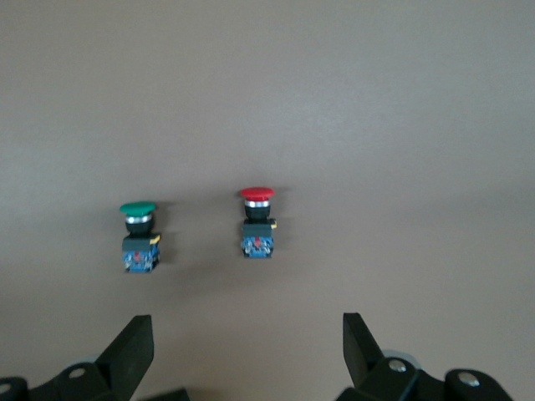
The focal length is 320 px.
Which of the green-capped button near (136, 209) or the red button near (257, 194) would come nearer the other if slid rightward in the camera's view? the green-capped button
If I nudge the red button near (257, 194) closer to the green-capped button near (136, 209), which way does it travel in the photo, left or right? left
